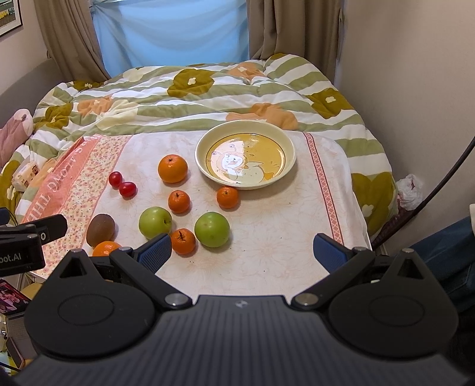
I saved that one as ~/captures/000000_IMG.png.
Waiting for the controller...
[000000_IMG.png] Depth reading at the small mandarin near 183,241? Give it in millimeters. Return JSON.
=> {"answer_mm": 307}
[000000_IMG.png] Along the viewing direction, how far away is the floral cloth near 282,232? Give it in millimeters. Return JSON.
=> {"answer_mm": 344}
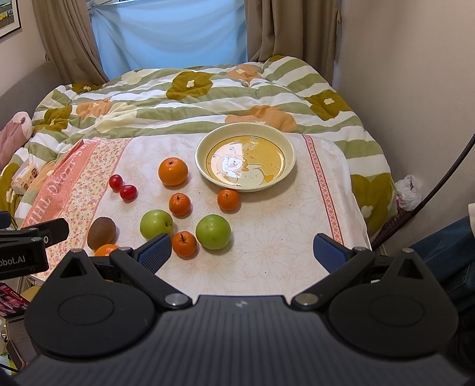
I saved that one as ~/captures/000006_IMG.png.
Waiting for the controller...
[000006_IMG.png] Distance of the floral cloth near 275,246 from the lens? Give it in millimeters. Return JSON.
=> {"answer_mm": 332}
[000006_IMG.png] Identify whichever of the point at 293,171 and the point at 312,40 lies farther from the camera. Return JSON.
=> {"answer": "point at 312,40"}
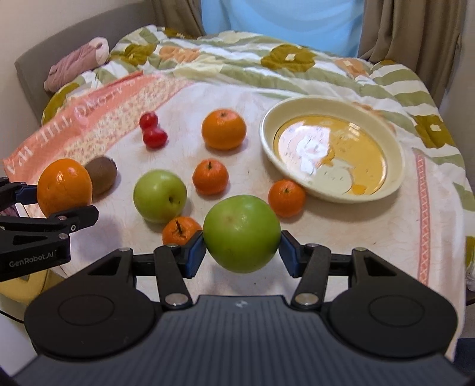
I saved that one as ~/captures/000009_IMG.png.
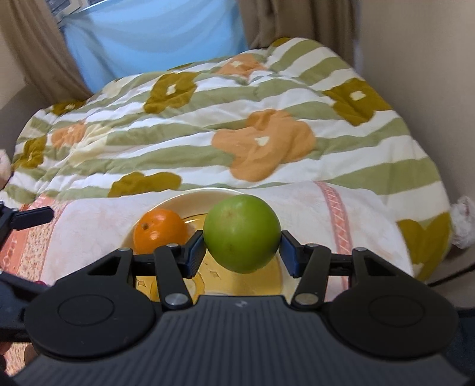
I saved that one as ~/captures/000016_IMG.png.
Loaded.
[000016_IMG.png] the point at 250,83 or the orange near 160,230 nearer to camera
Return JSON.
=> {"answer": "orange near 160,230"}
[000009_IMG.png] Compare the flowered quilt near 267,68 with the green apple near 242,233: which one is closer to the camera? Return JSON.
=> {"answer": "green apple"}
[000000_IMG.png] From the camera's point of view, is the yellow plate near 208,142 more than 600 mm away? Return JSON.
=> {"answer": false}
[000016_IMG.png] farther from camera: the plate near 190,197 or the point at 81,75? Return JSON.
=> {"answer": "point at 81,75"}
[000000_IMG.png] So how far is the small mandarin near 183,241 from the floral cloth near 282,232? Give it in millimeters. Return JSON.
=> {"answer_mm": 154}
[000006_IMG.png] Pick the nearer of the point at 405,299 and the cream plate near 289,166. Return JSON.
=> {"answer": "point at 405,299"}
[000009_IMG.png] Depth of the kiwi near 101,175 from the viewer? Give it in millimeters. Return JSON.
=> {"answer_mm": 233}
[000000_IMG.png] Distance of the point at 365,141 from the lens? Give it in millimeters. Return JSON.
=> {"answer_mm": 698}
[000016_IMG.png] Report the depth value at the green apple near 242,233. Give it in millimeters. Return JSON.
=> {"answer_mm": 114}
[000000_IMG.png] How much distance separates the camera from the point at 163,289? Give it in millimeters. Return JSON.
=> {"answer_mm": 62}
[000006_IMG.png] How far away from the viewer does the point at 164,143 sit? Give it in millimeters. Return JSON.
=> {"answer_mm": 507}
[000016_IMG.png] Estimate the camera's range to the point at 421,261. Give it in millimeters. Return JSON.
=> {"answer_mm": 347}
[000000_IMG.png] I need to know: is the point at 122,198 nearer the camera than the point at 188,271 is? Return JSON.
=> {"answer": false}
